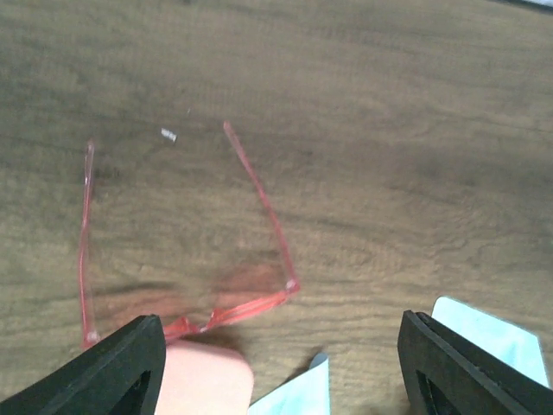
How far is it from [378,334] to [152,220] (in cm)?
20.7

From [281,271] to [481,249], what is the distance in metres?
0.20

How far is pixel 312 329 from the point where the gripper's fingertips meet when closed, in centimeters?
18.9

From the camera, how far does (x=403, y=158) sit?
0.33m

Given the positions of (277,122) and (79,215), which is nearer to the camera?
(79,215)

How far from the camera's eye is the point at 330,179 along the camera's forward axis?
307mm

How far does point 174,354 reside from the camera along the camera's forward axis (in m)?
0.22

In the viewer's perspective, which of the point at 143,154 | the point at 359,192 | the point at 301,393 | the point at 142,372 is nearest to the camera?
the point at 142,372

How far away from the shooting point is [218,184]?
286 mm

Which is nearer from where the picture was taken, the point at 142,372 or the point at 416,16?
the point at 142,372

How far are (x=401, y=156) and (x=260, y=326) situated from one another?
206mm

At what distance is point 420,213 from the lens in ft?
1.04

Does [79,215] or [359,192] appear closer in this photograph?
[79,215]

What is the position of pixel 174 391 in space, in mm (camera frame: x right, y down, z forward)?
(-67, 116, 215)

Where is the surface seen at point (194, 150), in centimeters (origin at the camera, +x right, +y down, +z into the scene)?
(-7.3, -5.1, 28.9)

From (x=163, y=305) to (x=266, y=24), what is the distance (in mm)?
280

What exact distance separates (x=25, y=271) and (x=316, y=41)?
0.32 m

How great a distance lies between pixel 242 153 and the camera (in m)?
0.30

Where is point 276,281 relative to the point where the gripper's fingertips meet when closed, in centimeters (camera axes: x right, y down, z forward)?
(-0.4, 2.3, 18.0)

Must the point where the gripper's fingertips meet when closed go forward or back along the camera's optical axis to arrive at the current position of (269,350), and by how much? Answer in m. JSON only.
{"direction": "forward", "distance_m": 0.166}

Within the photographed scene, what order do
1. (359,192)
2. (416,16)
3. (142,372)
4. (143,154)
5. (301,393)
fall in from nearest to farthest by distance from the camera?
(142,372)
(301,393)
(143,154)
(359,192)
(416,16)

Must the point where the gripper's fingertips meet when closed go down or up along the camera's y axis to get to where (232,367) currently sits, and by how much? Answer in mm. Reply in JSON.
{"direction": "down", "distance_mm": 70}

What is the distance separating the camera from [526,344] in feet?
1.00

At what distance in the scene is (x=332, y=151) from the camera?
31.5 cm

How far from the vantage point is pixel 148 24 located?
0.31 metres

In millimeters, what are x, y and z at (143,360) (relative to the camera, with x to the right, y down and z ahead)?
(-34, 37, 83)

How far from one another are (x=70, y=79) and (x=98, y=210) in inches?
4.66
